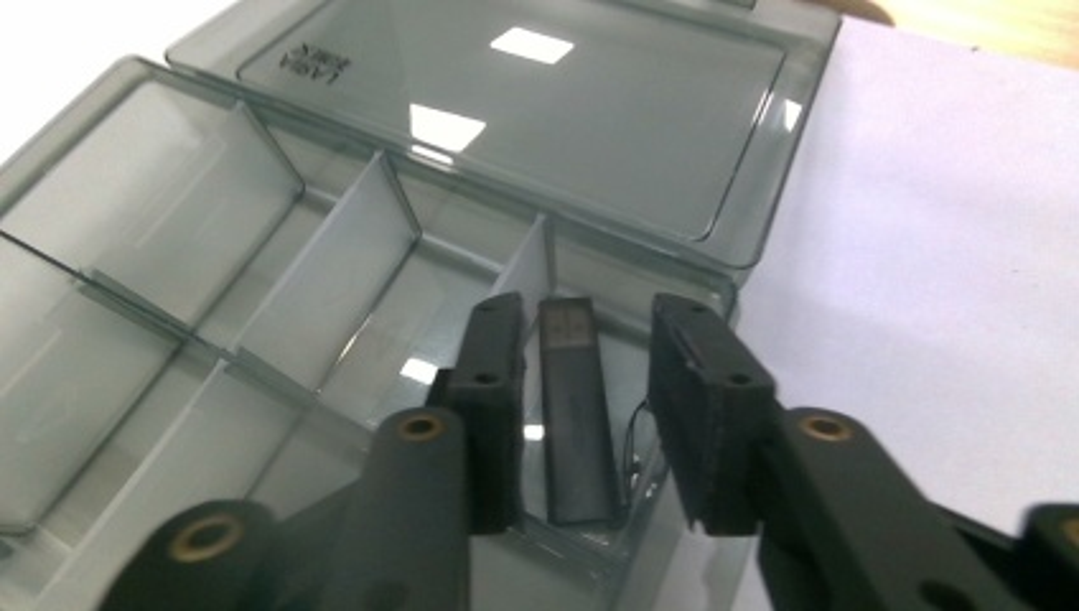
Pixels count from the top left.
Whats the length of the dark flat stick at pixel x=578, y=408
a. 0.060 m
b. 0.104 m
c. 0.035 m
a

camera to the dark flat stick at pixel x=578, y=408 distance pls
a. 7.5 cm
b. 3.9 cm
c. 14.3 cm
c

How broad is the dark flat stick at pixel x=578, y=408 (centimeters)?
1.6 cm

